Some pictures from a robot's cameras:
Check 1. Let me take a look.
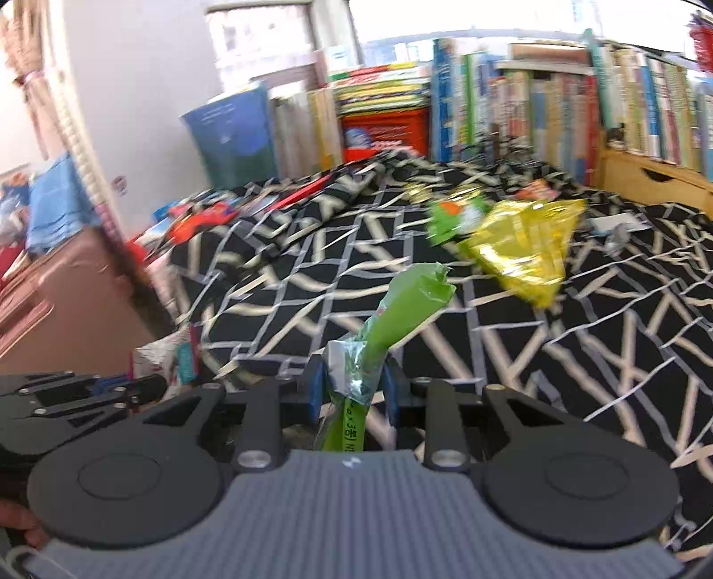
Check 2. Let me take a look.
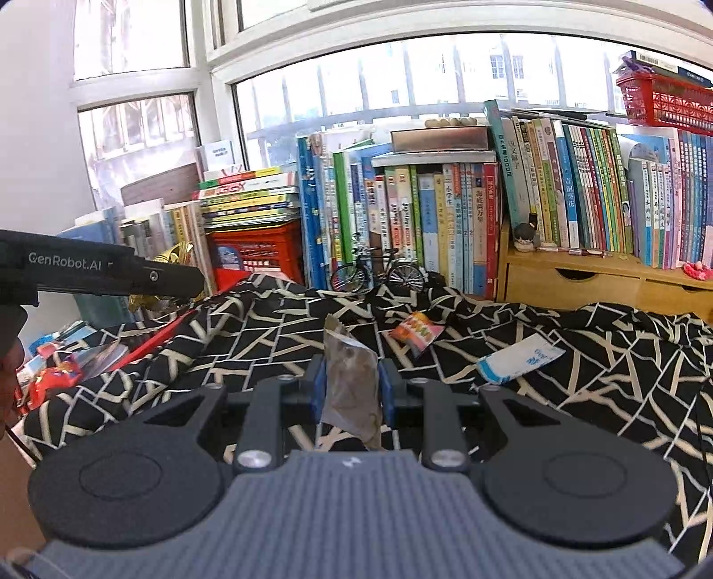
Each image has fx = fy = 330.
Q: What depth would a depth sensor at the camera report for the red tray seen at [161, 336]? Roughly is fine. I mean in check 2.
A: The depth is 18 inches.
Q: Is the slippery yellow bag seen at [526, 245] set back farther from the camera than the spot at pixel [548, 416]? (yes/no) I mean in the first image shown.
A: Yes.
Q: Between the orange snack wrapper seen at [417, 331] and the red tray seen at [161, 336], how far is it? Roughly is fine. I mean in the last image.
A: roughly 16 inches
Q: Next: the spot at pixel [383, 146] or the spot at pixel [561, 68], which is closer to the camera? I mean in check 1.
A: That would be the spot at pixel [561, 68].
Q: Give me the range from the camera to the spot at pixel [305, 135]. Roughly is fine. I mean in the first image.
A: It's 26 inches away.
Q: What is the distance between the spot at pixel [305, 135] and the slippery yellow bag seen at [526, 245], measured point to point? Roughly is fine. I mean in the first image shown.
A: I'd say 21 inches.
